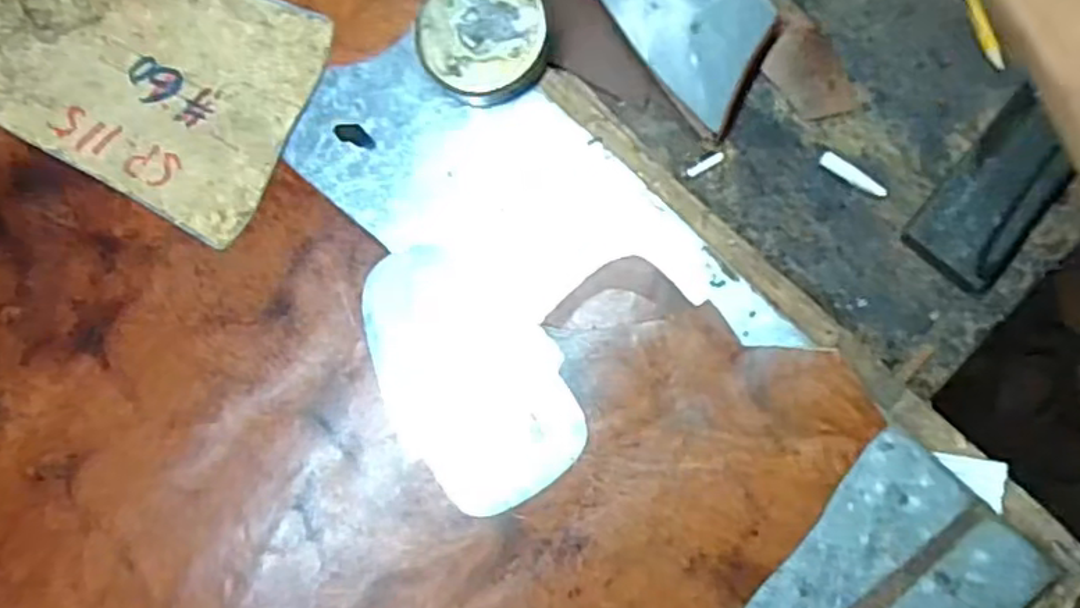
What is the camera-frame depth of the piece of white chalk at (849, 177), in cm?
47.9
